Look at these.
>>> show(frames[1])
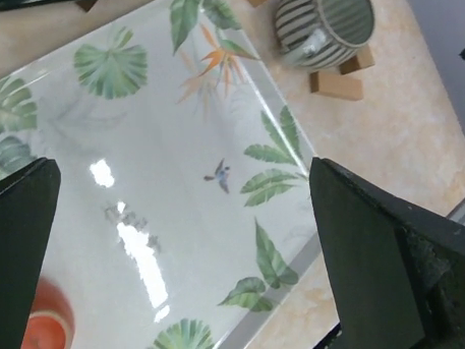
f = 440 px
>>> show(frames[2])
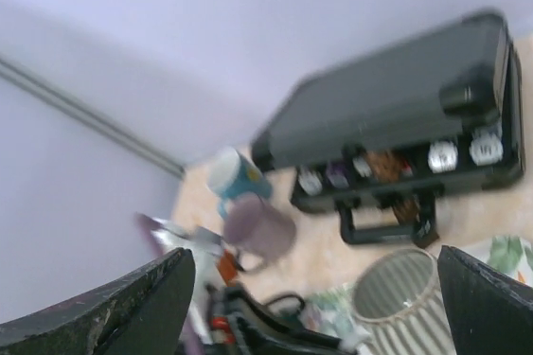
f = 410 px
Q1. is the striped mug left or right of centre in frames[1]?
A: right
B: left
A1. A

